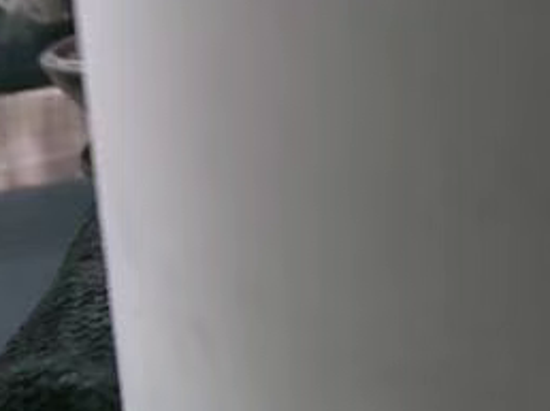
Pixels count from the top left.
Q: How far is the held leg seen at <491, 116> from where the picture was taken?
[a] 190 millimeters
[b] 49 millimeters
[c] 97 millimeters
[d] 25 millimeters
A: b
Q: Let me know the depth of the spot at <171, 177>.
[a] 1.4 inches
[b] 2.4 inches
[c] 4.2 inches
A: b
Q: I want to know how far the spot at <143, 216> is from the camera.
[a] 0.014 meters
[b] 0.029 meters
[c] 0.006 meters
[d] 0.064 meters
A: d
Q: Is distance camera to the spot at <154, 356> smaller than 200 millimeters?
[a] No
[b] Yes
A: b
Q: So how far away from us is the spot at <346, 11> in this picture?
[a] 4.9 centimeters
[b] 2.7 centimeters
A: a
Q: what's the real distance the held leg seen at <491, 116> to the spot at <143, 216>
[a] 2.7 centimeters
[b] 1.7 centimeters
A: a
